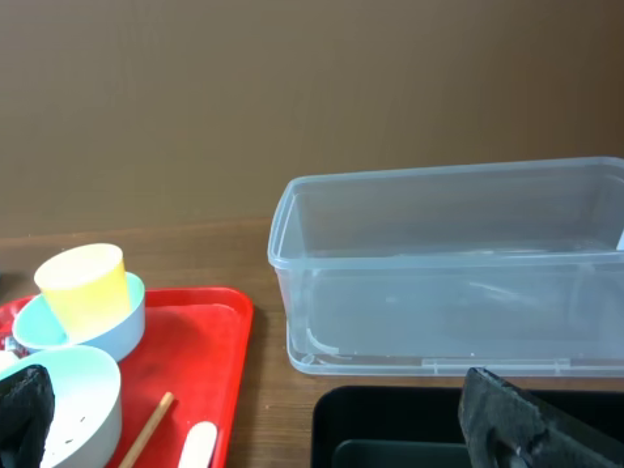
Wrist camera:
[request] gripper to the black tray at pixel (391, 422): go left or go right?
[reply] right
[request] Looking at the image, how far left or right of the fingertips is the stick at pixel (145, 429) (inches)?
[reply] 3.2in left
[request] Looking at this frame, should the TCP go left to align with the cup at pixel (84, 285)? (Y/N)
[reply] Y
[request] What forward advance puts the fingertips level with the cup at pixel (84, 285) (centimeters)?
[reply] 22.2cm
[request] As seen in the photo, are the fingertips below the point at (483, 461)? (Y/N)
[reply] N
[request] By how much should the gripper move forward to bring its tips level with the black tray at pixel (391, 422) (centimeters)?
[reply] 12.3cm
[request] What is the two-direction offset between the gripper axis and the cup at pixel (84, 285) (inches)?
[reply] 5.6in left / 4.4in down
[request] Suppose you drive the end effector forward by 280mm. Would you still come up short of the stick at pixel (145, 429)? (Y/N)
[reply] N
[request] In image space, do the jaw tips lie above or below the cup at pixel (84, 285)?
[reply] below
